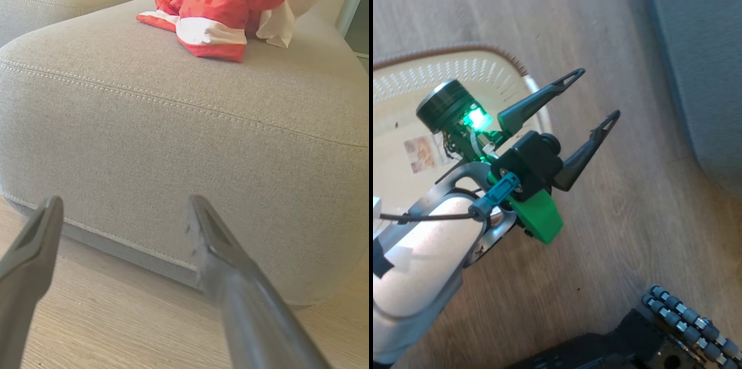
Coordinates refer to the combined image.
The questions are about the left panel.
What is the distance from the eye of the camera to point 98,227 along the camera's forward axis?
469 mm

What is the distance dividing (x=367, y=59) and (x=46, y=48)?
1465 mm

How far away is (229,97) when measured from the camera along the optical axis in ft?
1.17

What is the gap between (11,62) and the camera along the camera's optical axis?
0.39 m

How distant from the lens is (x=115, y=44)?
0.41 m

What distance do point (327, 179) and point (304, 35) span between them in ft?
1.13

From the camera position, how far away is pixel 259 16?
0.45m

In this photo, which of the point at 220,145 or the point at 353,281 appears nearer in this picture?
the point at 220,145

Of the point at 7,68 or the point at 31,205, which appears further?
the point at 31,205

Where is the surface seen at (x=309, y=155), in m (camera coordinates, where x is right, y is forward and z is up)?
(0.126, 0.343, 0.030)

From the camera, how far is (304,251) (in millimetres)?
389

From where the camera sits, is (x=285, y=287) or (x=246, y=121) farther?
(x=285, y=287)

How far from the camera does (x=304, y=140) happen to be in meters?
0.34

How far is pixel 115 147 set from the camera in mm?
385

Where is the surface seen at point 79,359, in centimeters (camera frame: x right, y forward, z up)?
(-15.0, 44.1, -25.1)

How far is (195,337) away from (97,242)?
21.2cm

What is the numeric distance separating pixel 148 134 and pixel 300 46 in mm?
294

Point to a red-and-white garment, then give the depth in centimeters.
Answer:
[212, 10], 38.4 centimeters
